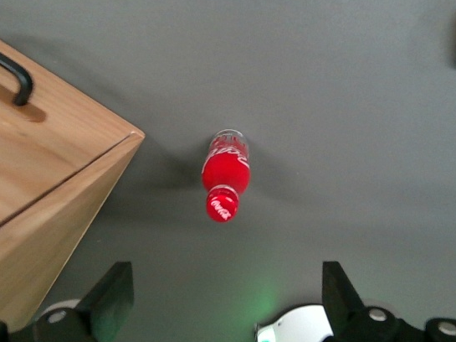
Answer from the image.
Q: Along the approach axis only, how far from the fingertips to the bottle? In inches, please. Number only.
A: 7
